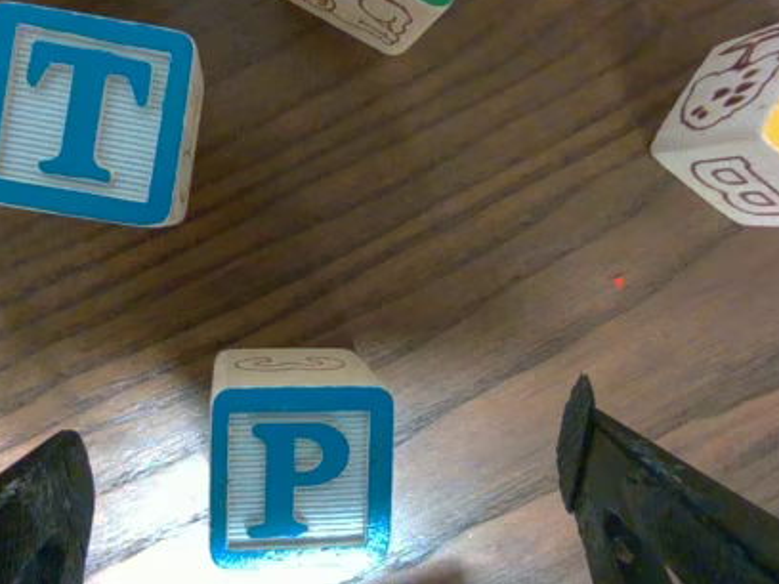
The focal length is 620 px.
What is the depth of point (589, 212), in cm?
13.5
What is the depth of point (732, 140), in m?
0.113
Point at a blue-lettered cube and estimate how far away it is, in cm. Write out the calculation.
Position in the image: (88, 100)
Opposite edges: (72, 216), (103, 18)
Size in the image = √((103 - 72)² + (216 - 18)²) = 200 px
Physical size ≈ 3.0 cm
Depth = focal length · physical size / size in the image = 620 · 3.0 / 200 = 9.3 cm
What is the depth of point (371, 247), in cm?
12.9
